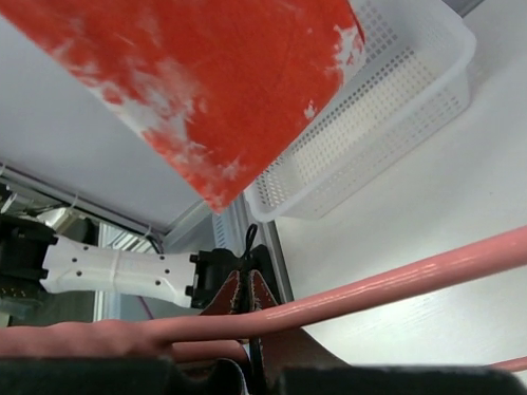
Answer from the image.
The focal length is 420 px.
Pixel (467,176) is 0.0 centimeters above the tabletop.
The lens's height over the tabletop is 47.3 centimeters.
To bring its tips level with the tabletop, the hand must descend 37.5 centimeters.
